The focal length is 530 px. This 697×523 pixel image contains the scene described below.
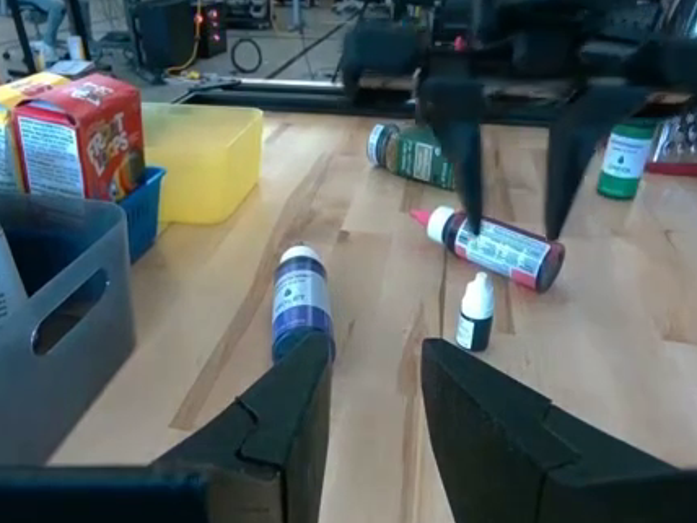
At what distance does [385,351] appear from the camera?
0.297 meters

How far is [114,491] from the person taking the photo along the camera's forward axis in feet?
0.112

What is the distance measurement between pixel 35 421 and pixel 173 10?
349.7 cm

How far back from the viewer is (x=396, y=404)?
10.51 inches

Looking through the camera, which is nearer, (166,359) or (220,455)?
(220,455)

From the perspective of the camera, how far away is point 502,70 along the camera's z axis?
26.2 centimetres

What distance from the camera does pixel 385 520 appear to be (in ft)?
0.717

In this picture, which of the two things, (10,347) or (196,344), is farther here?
(196,344)

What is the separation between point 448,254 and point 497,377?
0.303 metres

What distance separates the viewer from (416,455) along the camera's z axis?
244 millimetres

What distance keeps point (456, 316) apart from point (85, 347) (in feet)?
0.699

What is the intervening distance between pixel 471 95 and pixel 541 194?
0.284 meters

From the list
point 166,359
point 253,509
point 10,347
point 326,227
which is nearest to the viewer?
point 253,509

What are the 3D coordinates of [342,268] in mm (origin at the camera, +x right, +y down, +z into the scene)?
(-4, 4, 362)

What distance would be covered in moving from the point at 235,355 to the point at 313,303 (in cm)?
5.3

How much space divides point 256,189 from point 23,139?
0.640 feet

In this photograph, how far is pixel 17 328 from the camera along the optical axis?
21.5 centimetres

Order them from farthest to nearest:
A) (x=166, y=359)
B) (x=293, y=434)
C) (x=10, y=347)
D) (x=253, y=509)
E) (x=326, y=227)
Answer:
1. (x=326, y=227)
2. (x=166, y=359)
3. (x=10, y=347)
4. (x=293, y=434)
5. (x=253, y=509)

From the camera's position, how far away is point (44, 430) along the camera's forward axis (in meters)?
0.242

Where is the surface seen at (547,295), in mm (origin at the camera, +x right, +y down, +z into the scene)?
(128, 22, 343)

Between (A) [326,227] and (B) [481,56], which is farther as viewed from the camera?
(A) [326,227]

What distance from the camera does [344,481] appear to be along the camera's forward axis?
0.233 m

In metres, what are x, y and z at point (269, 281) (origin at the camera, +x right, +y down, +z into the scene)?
(-0.054, 0.013, 0.355)
